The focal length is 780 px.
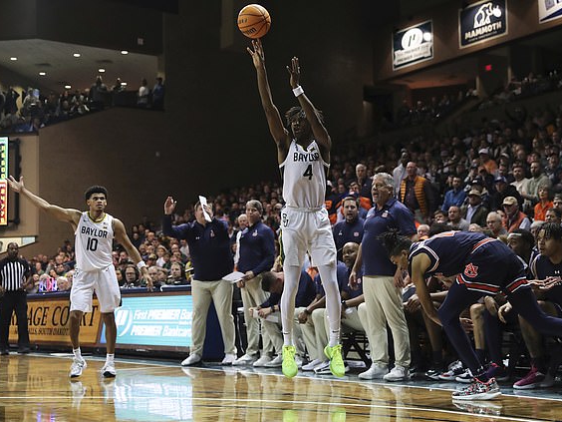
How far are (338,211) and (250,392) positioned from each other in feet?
24.0

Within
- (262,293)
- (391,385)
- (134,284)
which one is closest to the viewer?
(391,385)

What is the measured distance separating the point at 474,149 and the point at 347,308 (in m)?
8.77

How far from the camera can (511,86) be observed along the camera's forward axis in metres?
21.4

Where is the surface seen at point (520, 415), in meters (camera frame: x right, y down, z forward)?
(1.66, 1.42, 5.38)

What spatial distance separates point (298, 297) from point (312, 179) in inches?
120

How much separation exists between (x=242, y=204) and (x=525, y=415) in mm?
15813

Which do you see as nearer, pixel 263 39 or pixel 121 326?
pixel 121 326

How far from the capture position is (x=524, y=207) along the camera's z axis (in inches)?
455

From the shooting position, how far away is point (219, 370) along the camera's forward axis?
9217 mm

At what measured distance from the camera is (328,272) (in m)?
6.84

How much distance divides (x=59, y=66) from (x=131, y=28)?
11.3 feet

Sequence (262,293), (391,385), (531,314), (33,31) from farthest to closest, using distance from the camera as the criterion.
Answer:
(33,31), (262,293), (391,385), (531,314)

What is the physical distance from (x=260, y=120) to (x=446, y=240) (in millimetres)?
19988

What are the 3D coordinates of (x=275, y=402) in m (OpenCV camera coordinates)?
(-0.04, 1.53, 6.19)

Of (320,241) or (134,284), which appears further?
(134,284)

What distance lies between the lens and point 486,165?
553 inches

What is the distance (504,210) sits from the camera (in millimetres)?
10484

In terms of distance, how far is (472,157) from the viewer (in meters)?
16.4

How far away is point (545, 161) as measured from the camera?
45.9ft

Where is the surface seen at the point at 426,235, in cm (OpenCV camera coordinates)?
(175, 30, 929)

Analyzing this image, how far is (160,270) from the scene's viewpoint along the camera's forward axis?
13659 millimetres

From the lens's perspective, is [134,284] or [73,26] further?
[73,26]
